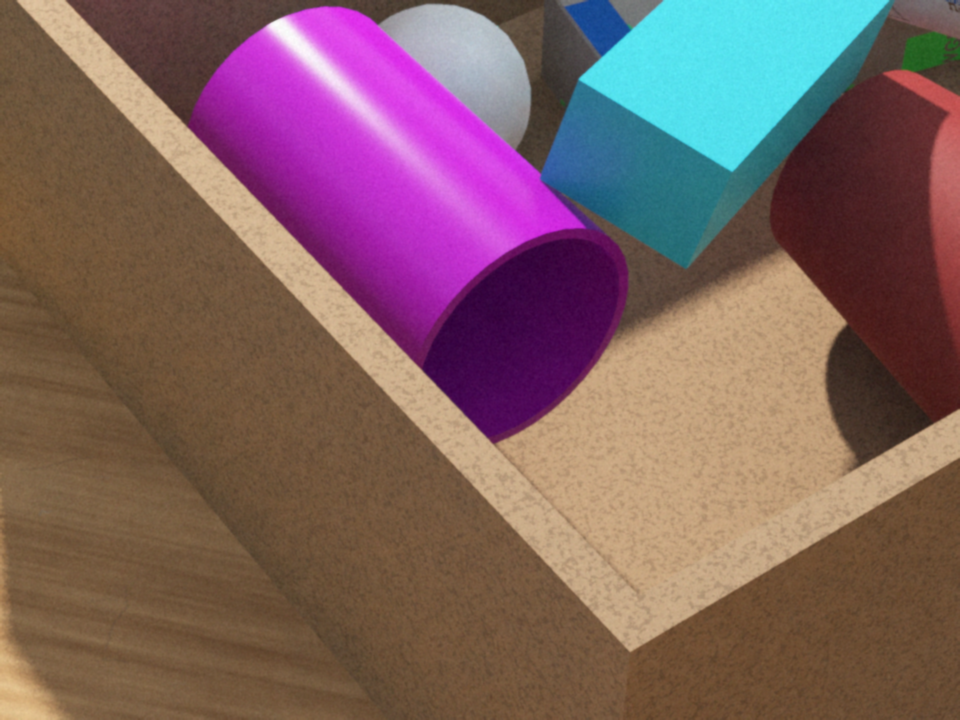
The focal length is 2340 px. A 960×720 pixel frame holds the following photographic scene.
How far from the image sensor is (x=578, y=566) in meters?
0.46

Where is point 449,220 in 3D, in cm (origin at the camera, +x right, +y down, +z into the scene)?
(-0.7, -3.3, 55.8)

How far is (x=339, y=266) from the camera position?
0.57 m

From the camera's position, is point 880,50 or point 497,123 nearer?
point 497,123

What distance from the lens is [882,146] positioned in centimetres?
61.8

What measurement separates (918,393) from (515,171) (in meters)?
0.12

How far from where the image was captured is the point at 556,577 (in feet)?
1.51

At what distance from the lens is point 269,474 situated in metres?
0.58

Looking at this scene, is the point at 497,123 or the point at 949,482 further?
the point at 497,123

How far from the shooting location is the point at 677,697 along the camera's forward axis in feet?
1.55

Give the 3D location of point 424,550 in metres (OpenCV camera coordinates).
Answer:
(-0.012, 0.042, 0.513)

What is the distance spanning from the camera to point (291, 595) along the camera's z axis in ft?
1.97

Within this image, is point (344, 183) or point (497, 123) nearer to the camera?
point (344, 183)

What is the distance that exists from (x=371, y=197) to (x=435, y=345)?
0.06 meters

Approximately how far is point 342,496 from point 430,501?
48mm

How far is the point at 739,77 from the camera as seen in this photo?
575 mm

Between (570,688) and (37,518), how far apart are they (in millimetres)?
201

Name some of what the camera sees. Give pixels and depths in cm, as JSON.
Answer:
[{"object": "block", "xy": [704, 111], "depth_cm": 56.1}]
